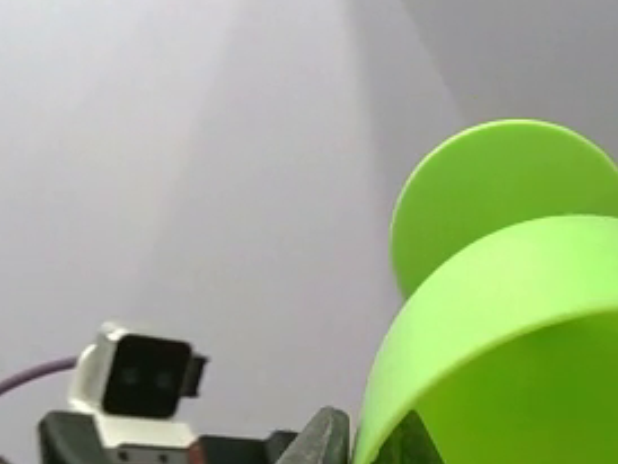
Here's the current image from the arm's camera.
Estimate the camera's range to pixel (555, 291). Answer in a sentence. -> Seen from the camera, pixel (555, 291) lies at a depth of 11.9 cm.
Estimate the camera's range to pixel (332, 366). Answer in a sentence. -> Seen from the camera, pixel (332, 366) lies at a depth of 94.7 cm.
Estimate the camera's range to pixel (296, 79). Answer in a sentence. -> Seen from the camera, pixel (296, 79) lies at a depth of 99.1 cm.
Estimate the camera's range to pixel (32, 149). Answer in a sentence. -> Seen from the camera, pixel (32, 149) lies at a depth of 87.7 cm.
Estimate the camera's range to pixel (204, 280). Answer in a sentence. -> Seen from the camera, pixel (204, 280) lies at a depth of 91.5 cm.
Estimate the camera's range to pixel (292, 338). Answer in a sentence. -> Seen from the camera, pixel (292, 338) lies at a depth of 93.6 cm.
